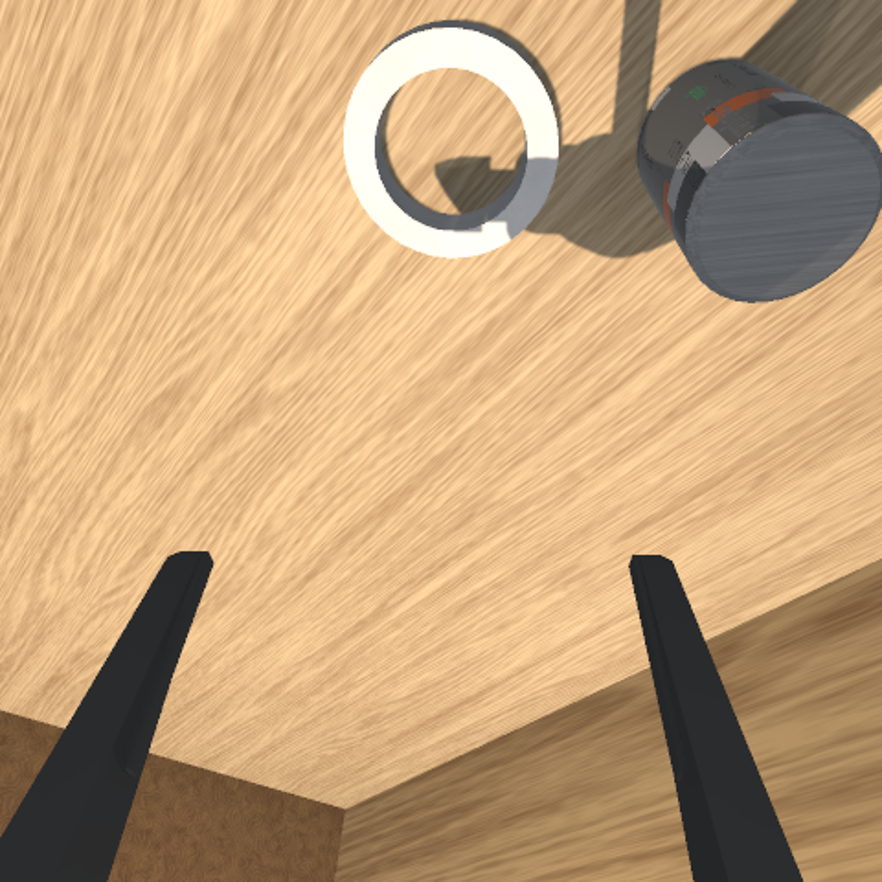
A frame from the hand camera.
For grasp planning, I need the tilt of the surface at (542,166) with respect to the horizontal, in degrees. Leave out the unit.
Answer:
0
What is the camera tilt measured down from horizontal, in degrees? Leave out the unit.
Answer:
49
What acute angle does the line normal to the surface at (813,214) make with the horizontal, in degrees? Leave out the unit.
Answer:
90
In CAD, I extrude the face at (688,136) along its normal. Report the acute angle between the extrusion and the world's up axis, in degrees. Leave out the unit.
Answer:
90
